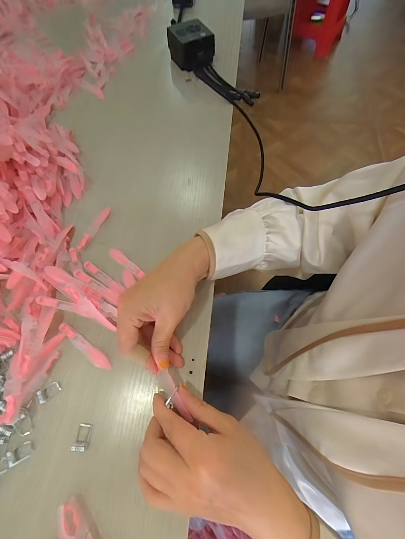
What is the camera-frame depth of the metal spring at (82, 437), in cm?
23.8
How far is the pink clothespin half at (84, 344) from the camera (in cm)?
27.4
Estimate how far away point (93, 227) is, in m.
0.338
